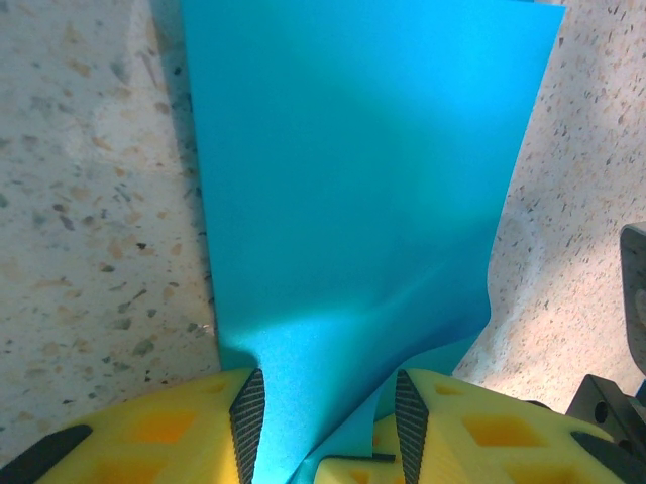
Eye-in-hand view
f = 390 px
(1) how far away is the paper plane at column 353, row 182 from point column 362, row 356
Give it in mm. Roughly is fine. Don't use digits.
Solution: fifty-four millimetres
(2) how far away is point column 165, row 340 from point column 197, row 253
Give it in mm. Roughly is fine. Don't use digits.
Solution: nineteen millimetres
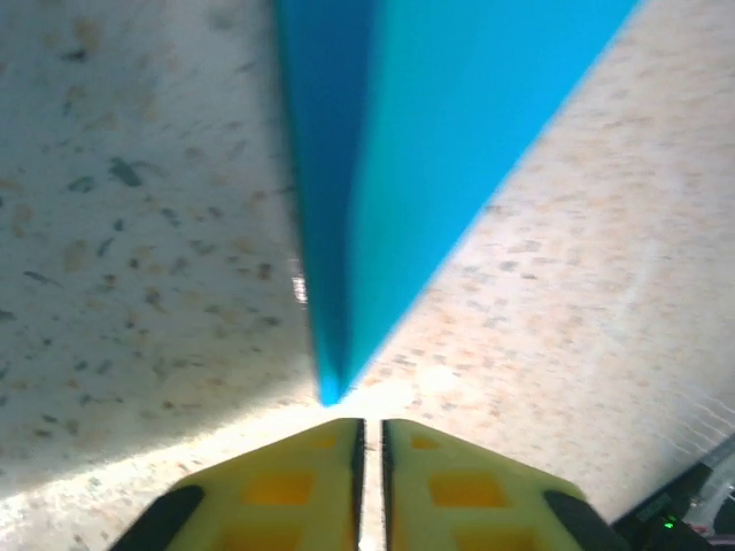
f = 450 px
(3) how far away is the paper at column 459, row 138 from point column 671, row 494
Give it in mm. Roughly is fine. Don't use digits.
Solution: four hundred thirteen millimetres
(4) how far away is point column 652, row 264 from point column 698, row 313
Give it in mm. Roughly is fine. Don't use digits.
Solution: eighty-three millimetres
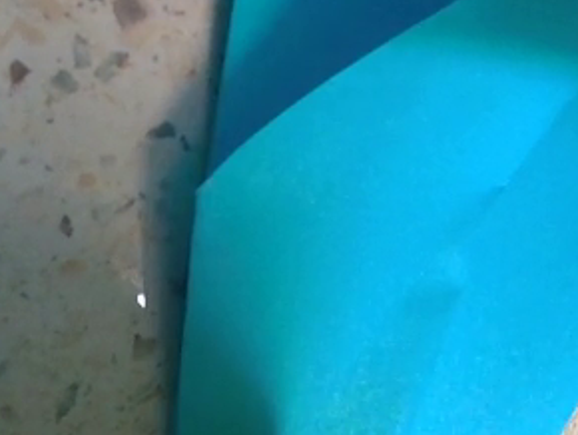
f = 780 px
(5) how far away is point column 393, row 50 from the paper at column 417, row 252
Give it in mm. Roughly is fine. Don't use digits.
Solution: twenty-seven millimetres
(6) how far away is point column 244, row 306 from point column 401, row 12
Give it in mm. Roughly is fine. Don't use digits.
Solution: thirty-seven millimetres
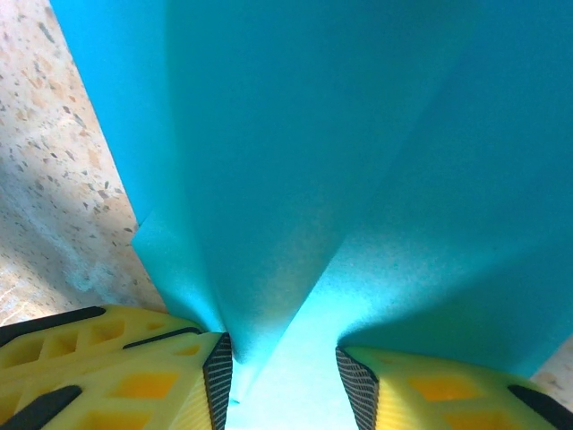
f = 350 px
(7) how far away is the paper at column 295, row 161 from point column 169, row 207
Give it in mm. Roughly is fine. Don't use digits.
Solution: thirty-seven millimetres
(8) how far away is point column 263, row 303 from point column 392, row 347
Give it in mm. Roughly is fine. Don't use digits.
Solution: thirty-two millimetres
